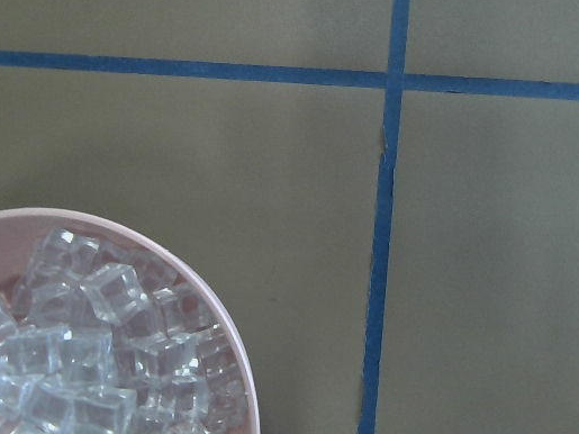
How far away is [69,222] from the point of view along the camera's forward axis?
0.788 ft

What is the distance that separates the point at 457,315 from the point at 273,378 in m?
0.115

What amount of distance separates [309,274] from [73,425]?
0.148 metres

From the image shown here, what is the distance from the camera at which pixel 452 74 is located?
31.0cm

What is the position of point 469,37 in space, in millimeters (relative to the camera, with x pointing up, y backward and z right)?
(108, -310, 109)

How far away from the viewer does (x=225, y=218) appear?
0.321 metres

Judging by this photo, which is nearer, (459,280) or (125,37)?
(459,280)

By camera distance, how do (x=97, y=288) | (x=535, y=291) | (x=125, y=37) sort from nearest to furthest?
(x=97, y=288) < (x=535, y=291) < (x=125, y=37)

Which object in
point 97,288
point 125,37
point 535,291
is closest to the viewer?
point 97,288

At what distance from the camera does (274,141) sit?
320 millimetres

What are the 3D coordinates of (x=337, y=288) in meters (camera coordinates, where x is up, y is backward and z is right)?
(-0.043, -0.313, 0.029)

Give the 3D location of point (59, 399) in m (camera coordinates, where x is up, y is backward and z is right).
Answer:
(-0.091, -0.264, -0.115)

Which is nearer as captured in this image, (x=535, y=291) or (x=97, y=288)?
(x=97, y=288)

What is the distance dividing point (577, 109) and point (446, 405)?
0.626 ft

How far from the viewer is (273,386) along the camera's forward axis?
31.5 centimetres

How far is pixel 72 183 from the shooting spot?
332mm

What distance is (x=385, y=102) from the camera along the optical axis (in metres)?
0.314

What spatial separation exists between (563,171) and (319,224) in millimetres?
147

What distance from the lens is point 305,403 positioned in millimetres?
313

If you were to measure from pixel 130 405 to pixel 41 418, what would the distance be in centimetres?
4.6

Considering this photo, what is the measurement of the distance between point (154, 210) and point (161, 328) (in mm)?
86

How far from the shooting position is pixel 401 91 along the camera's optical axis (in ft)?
1.027
